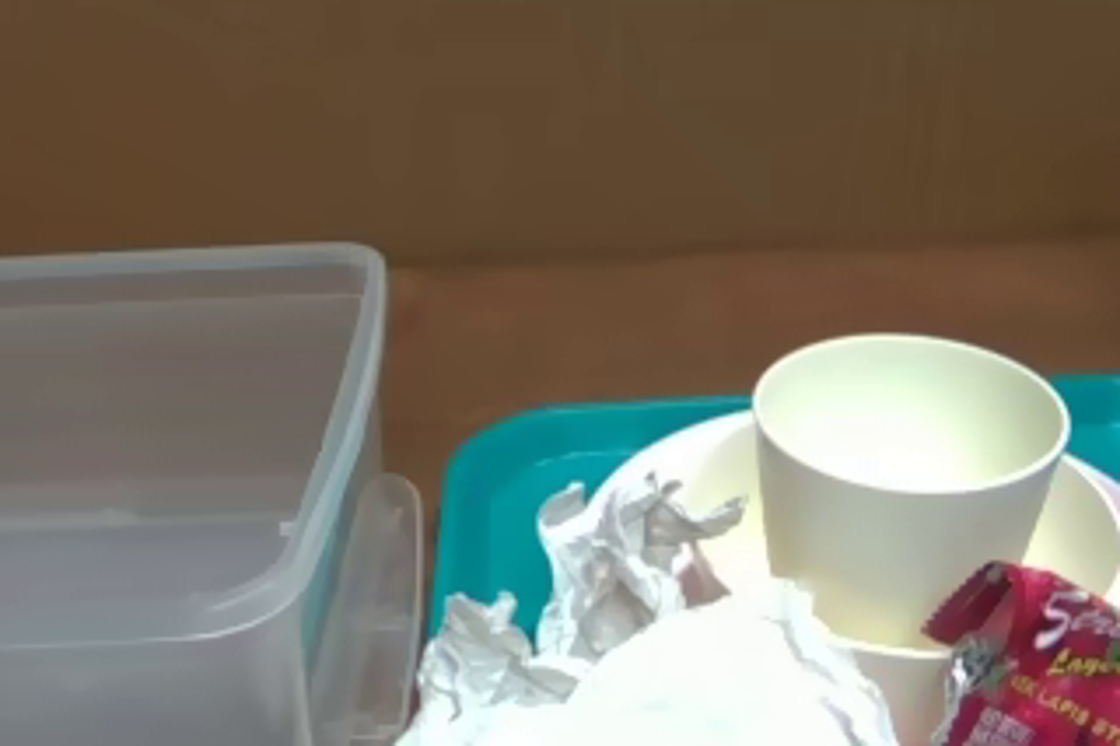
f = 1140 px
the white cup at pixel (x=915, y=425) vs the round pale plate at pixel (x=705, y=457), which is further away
the round pale plate
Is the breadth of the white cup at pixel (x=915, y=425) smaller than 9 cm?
yes
